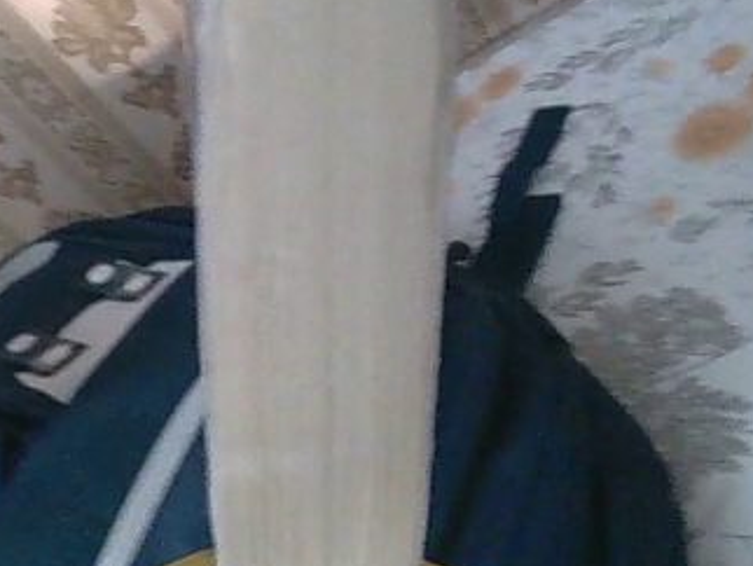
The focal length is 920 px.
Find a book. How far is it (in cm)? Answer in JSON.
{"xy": [319, 47], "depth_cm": 4.0}
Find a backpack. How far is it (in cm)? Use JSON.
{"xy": [45, 489], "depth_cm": 37.6}
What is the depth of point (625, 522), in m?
0.307
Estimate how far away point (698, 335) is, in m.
0.398
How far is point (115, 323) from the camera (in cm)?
46.5
